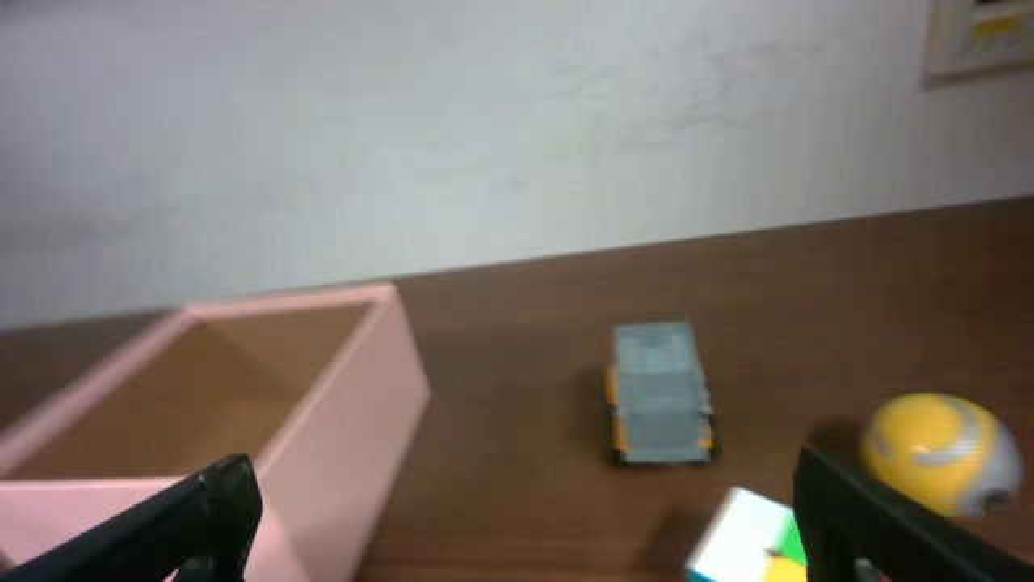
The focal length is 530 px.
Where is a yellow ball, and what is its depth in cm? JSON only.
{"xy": [939, 447], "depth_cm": 24.3}
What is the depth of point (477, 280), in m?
0.612
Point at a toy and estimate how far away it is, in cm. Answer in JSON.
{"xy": [658, 398], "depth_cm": 28.9}
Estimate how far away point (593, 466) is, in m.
0.332
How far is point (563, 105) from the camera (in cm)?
55.7
